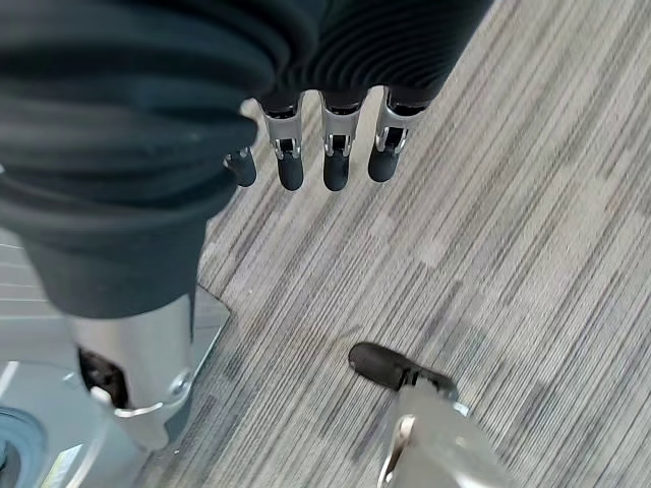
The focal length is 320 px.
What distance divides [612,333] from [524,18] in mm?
540

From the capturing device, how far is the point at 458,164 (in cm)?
55.0

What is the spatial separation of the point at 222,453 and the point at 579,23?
97.4cm

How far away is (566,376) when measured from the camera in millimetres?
492

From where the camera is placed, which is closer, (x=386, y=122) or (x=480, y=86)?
(x=386, y=122)

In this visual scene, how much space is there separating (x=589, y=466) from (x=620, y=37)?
683 mm

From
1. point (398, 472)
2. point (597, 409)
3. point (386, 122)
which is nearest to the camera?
point (386, 122)

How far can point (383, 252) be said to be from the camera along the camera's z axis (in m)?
0.561

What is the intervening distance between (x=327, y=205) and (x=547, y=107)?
0.394 meters

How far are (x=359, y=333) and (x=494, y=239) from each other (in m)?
0.272

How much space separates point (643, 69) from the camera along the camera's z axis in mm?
497

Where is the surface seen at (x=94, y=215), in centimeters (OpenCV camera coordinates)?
(-3.0, -0.6, 4.4)

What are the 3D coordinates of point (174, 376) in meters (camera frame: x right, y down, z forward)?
(-0.030, 0.026, 0.071)

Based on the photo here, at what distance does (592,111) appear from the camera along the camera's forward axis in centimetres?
51.2

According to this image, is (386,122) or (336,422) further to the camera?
(336,422)

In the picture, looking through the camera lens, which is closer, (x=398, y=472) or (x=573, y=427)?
(x=398, y=472)

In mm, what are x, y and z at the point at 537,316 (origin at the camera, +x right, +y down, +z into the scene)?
(358, 92, 506)

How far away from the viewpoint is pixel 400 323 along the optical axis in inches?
21.38

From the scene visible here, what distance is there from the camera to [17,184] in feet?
0.142

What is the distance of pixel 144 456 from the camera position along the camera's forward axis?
1.901ft

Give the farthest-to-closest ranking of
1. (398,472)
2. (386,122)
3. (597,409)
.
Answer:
(597,409)
(398,472)
(386,122)

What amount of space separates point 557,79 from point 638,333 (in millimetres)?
419

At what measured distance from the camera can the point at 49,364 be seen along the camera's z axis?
0.337 m
